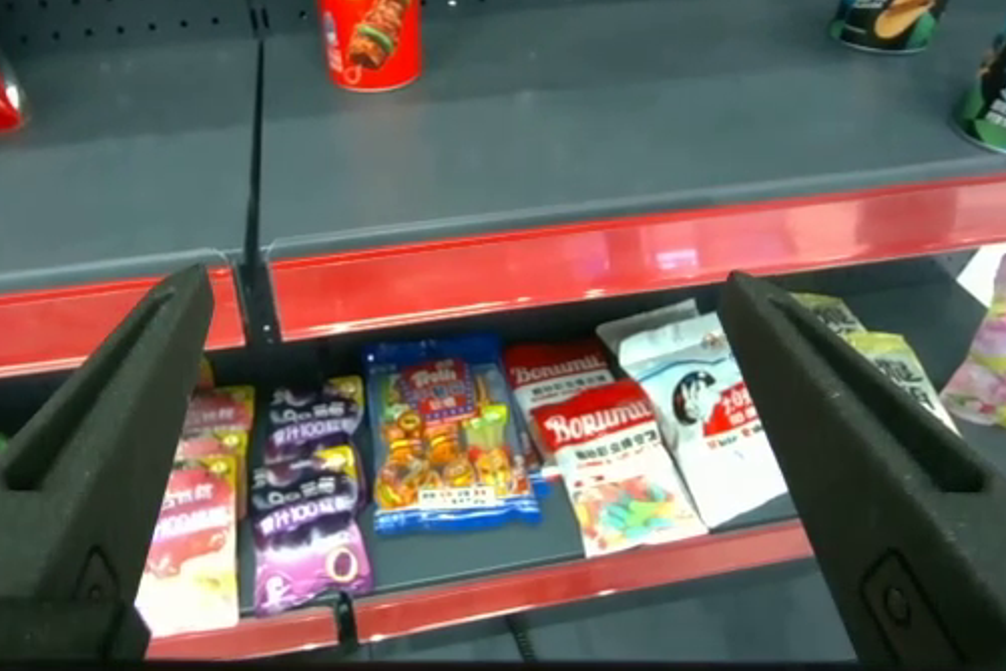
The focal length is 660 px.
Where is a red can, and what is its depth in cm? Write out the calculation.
Location: (356, 35)
Edge pixels: (319, 20), (417, 18)
Span in the image = sqrt((417 - 319)^2 + (20 - 18)^2) = 98 px
Actual span: about 6.4 cm
Depth = focal length * actual span / span in the image = 660 * 6.4 / 98 = 43.1 cm
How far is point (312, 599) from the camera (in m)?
0.598
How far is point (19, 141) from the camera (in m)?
0.416
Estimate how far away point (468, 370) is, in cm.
74.0
